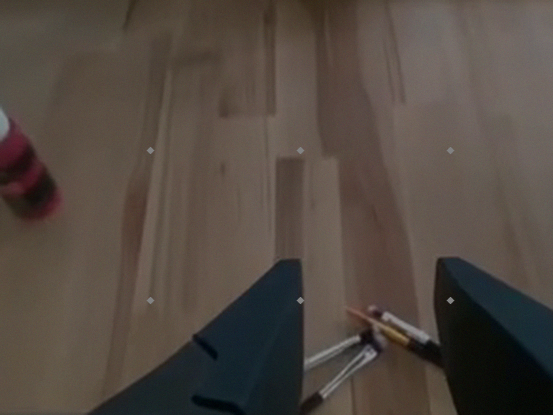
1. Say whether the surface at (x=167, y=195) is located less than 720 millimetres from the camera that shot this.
Yes.
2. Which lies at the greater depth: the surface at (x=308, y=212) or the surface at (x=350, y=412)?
The surface at (x=308, y=212).
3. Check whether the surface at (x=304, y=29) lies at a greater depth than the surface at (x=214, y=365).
Yes.
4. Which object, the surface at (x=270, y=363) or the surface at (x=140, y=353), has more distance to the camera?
The surface at (x=140, y=353).
